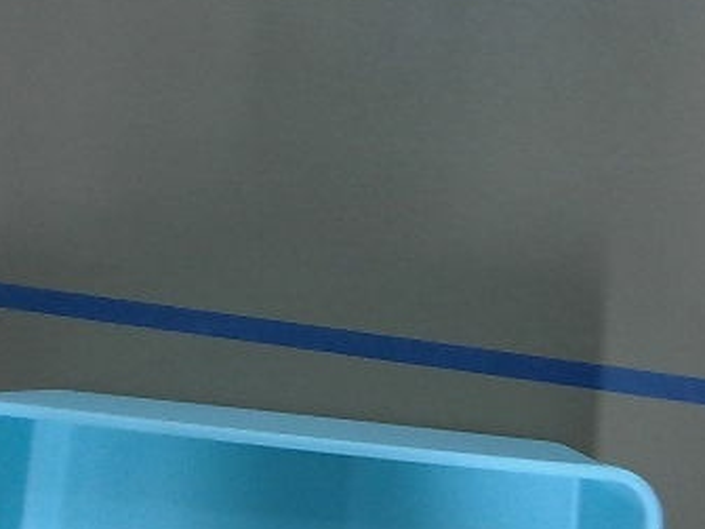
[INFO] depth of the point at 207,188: 41.7 centimeters
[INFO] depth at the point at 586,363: 39.8 centimeters
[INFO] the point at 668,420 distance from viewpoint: 39.4 centimeters
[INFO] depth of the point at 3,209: 42.5 centimeters
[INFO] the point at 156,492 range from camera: 41.4 centimeters
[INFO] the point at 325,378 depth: 40.9 centimeters
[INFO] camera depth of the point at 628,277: 39.7 centimeters
